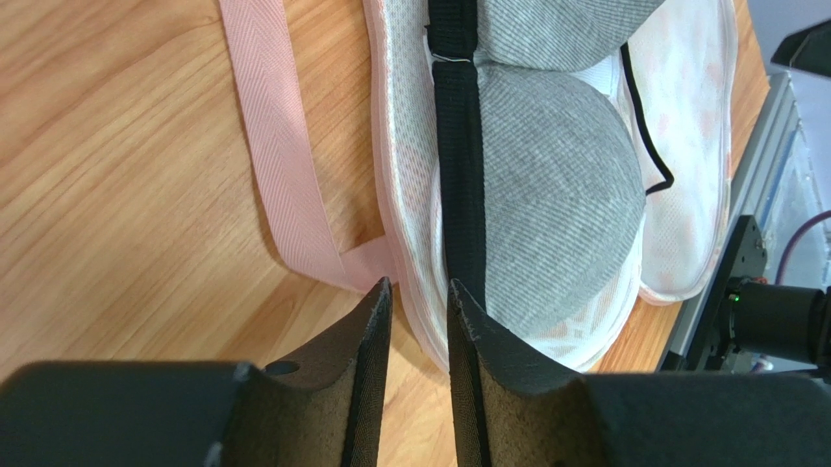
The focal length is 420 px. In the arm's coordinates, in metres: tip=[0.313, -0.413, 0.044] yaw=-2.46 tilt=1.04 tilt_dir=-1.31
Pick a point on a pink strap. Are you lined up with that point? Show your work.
Pink strap: pixel (353, 270)
Spot straight below the gripper: (373, 284)
Offset right in the image: about -0.011 m
Offset up in the image: about 0.006 m
Image right, in the arm's axes = (cos(yaw), sin(yaw)) = (cos(-2.46), sin(-2.46)) = (-0.777, -0.630)
Image up, in the arm's axes = (-sin(yaw), cos(yaw)) = (0.630, -0.777)
Move = offset right * image right + offset up * image up = -0.011 * (-0.777, -0.630) + 0.006 * (0.630, -0.777) = (0.012, 0.002) m
Goal = tip + move = (0.313, -0.413) + (0.012, 0.002) = (0.325, -0.411) m
Distance to move = sqrt(0.012^2 + 0.002^2) = 0.012 m
Lined up (within 0.02 m)? 0.012 < 0.02, so yes
